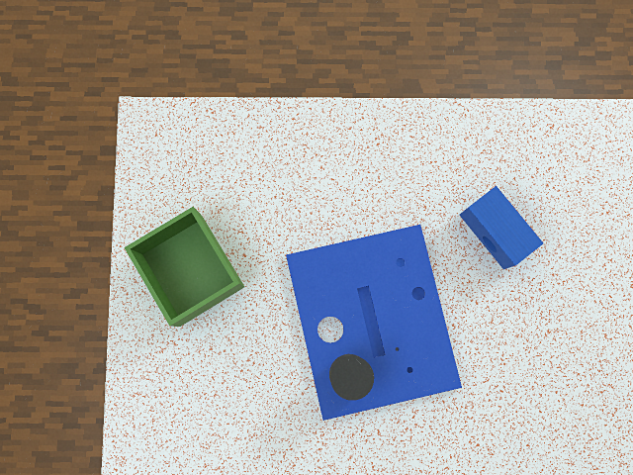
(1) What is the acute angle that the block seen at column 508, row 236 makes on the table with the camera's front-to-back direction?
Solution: Approximately 39 deg
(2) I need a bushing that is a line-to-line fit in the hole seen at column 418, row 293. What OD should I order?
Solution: Approximately 0.6 in
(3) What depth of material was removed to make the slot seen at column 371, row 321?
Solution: Approximately 0.2 in
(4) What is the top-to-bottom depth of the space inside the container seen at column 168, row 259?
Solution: Approximately 2.0 in
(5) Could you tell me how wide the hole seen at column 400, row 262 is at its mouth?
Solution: Approximately 0.4 in
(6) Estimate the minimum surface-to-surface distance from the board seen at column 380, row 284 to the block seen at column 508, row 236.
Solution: Approximately 1.8 in
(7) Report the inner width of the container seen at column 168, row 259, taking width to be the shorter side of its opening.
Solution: Approximately 2.8 in
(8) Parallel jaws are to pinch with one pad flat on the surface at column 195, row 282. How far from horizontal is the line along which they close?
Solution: Approximately 90 deg
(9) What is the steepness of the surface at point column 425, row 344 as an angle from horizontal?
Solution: Approximately 0 deg
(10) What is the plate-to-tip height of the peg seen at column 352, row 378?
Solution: Approximately 2.2 in
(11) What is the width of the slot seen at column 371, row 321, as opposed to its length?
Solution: Approximately 0.5 in
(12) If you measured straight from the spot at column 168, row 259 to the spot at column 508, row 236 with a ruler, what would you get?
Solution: Approximately 14.3 in
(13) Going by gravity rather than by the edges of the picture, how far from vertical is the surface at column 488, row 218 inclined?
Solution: Approximately 90 deg
